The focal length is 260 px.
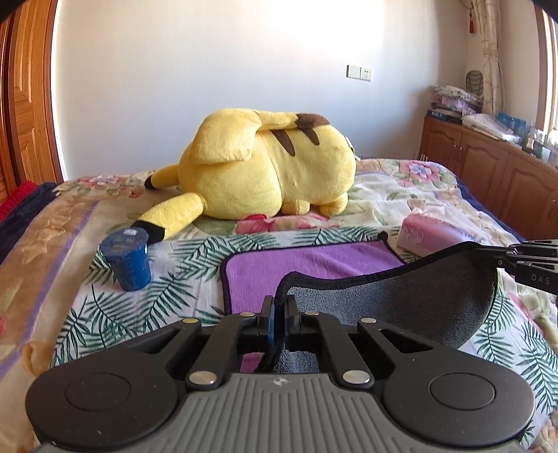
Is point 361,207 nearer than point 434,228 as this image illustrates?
No

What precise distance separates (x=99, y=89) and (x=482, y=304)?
69.70 inches

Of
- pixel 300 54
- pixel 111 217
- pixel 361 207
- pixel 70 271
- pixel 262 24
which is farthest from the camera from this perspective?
pixel 300 54

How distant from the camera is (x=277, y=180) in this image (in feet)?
1.66

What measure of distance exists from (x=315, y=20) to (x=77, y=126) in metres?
1.55

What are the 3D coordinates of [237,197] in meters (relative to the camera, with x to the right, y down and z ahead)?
(-0.083, -0.082, 0.476)

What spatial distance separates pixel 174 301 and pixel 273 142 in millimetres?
363

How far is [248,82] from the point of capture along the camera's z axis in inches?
48.78

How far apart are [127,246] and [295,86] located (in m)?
1.38

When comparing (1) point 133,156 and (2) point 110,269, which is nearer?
(2) point 110,269

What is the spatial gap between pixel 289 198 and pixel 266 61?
112.9 cm

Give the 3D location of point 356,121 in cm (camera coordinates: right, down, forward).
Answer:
(47.6, -76.6, 147.5)

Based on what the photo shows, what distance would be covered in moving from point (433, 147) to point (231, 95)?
1367mm

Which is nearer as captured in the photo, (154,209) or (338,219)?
(154,209)

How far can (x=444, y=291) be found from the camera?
202 millimetres

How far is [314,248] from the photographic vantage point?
408 mm

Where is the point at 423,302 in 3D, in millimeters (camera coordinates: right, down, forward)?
(123, 53, 198)

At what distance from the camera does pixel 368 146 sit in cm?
158.9

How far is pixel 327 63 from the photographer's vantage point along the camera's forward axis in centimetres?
124.5

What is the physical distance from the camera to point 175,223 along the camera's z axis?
16.42 inches

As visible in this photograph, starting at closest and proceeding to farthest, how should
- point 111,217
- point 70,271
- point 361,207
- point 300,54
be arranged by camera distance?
1. point 70,271
2. point 111,217
3. point 361,207
4. point 300,54

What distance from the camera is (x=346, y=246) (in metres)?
0.42

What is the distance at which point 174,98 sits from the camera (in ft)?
3.93
